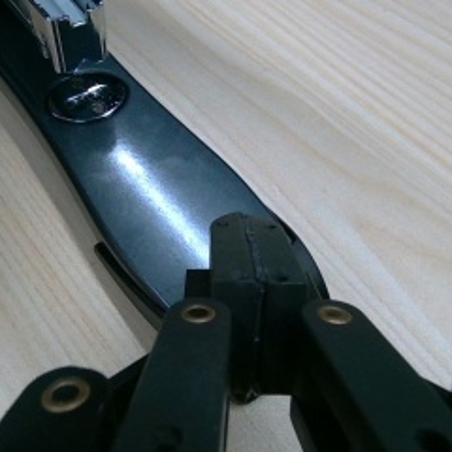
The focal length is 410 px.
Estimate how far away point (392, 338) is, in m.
0.12
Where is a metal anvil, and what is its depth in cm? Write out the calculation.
Location: (85, 100)
Opposite edges: (49, 97), (125, 97)
Span in pixels = 125 - 49 = 76 px
True span ≈ 2.6 cm
Depth = focal length * true span / span in pixels = 410 * 2.6 / 76 = 14.0 cm
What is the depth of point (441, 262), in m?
0.14
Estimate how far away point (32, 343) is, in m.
0.11
